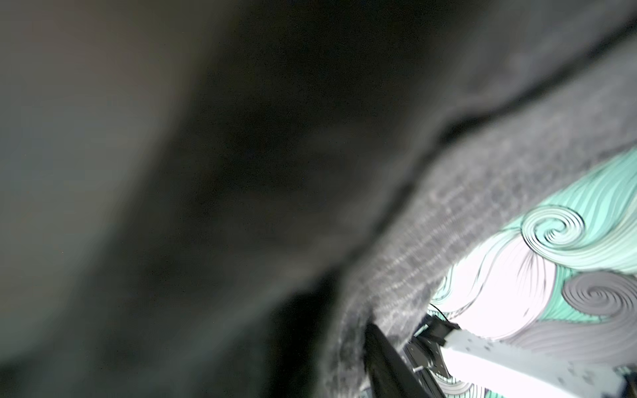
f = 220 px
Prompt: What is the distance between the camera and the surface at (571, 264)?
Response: Roughly 52.3 cm from the viewpoint.

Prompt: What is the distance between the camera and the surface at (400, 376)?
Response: Roughly 6.4 cm from the viewpoint.

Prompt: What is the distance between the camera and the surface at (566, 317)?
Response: Roughly 53.7 cm from the viewpoint.

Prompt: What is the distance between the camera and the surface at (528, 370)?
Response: Roughly 29.4 cm from the viewpoint.

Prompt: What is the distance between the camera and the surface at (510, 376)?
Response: Roughly 30.0 cm from the viewpoint.

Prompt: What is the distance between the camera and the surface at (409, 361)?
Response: Roughly 38.7 cm from the viewpoint.

